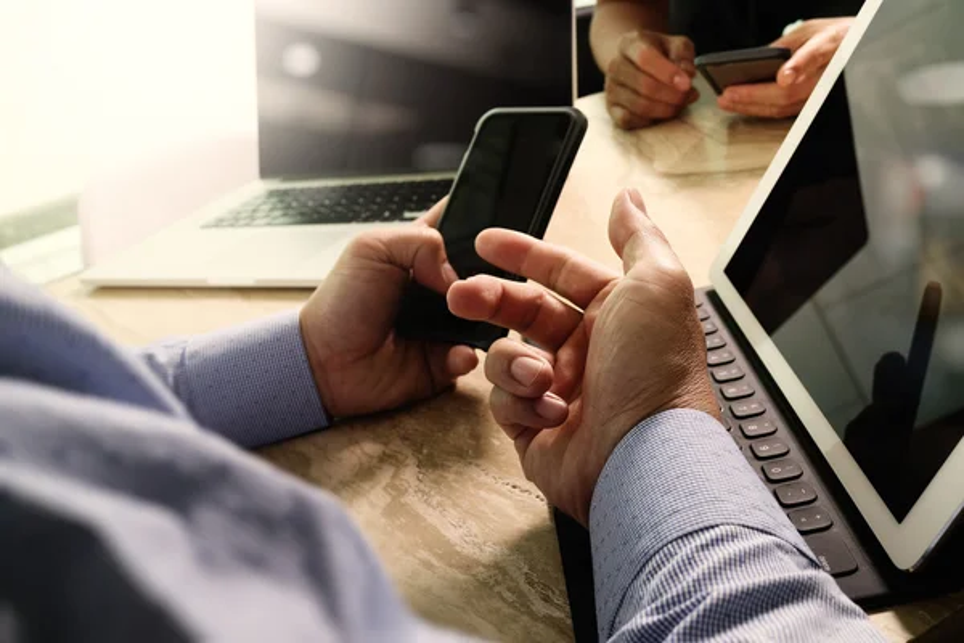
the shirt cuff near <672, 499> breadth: 2.9 in
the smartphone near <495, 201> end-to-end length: 6.1 in
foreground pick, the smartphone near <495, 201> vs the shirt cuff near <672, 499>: the shirt cuff
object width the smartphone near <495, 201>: 2.4 in
